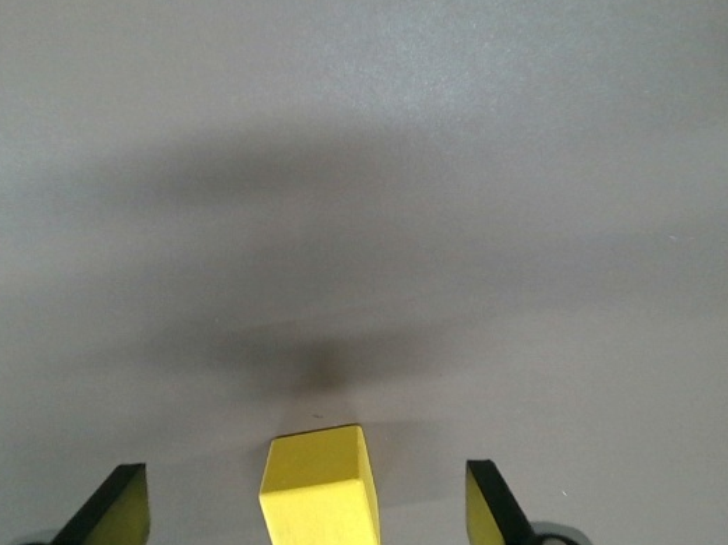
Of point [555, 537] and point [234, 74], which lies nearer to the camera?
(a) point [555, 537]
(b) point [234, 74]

a

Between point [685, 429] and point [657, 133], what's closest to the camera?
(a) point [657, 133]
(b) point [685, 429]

a

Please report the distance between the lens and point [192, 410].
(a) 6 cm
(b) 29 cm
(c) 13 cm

b

